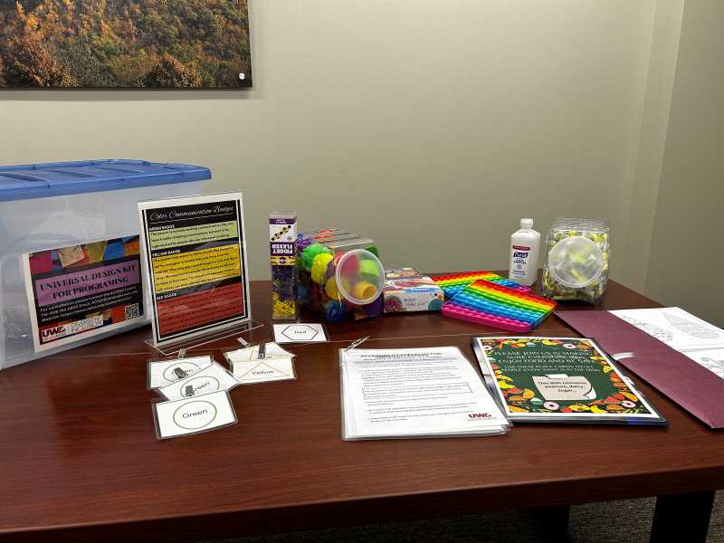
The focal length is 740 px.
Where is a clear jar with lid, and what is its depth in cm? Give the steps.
Location: (576, 260)
Endpoints: (570, 300), (583, 219)
Apparent size = √((583 - 570)² + (300 - 219)²) = 82 px
True size ≈ 17.1 cm
Distance = focal length · true size / apparent size = 740 · 17.1 / 82 = 154.3 cm
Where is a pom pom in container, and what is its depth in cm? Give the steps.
Location: (340, 274)
Endpoints: (309, 233), (371, 316)
Apparent size = √((371 - 309)² + (316 - 233)²) = 104 px
True size ≈ 20.6 cm
Distance = focal length · true size / apparent size = 740 · 20.6 / 104 = 146.6 cm
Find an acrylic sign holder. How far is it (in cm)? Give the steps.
Location: (204, 338)
Endpoints: (155, 349), (263, 323)
Apparent size = √((263 - 155)² + (349 - 323)²) = 111 px
True size ≈ 21.0 cm
Distance = focal length · true size / apparent size = 740 · 21.0 / 111 = 140.0 cm
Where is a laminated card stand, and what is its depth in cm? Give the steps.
Location: (196, 271)
Endpoints: (193, 196), (198, 345)
Apparent size = √((198 - 193)² + (345 - 196)²) = 149 px
True size ≈ 27.6 cm
Distance = focal length · true size / apparent size = 740 · 27.6 / 149 = 137.1 cm
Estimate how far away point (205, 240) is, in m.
1.384
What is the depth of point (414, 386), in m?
1.218
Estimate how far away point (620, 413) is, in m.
1.144
